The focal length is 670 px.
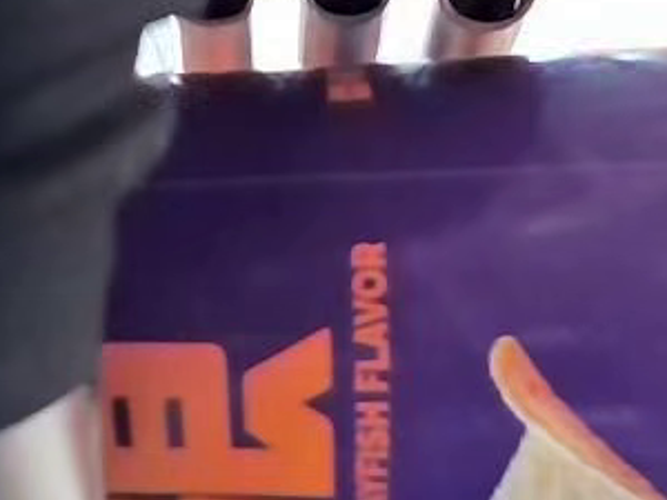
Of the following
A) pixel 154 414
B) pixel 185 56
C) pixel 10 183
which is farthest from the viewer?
pixel 185 56

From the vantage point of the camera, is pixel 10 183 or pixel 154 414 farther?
pixel 154 414

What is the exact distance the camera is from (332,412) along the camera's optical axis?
0.267 ft

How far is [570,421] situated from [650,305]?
16 mm

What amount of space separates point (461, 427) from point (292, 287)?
2.7 cm

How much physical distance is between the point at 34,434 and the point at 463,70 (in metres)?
0.070

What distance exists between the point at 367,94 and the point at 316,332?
0.106 feet

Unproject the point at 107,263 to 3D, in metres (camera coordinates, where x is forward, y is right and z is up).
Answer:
(0.067, -0.023, -0.001)

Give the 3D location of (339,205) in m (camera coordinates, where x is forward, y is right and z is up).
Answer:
(0.081, 0.000, 0.005)

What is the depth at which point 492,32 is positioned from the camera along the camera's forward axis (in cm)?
10.1

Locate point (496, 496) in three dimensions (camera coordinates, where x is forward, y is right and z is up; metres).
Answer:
(0.087, 0.020, -0.031)

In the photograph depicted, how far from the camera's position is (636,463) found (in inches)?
3.41

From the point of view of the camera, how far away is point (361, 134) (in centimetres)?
8.6

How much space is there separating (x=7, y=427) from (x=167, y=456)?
26 millimetres

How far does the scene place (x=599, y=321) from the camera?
0.083m

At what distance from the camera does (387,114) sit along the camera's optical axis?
8.8 cm

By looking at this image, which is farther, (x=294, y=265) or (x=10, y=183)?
(x=294, y=265)

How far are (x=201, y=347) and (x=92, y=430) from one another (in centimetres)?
1.6

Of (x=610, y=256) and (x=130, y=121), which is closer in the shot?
(x=130, y=121)

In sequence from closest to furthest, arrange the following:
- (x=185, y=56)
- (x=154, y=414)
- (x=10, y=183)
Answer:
(x=10, y=183) < (x=154, y=414) < (x=185, y=56)

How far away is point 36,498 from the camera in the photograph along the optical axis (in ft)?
0.207

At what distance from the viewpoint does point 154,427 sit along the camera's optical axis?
8.0 centimetres

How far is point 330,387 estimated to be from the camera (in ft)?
0.265
